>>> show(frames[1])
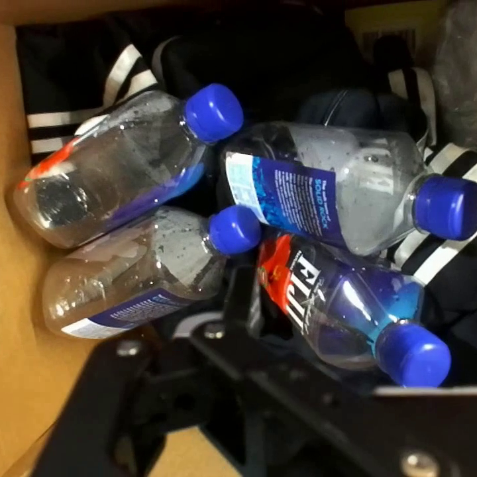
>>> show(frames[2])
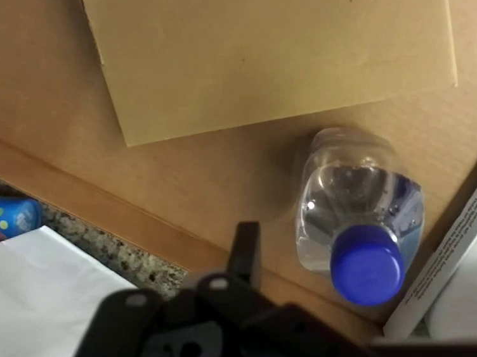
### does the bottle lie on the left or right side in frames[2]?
Right.

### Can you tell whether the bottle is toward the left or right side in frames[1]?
Left.

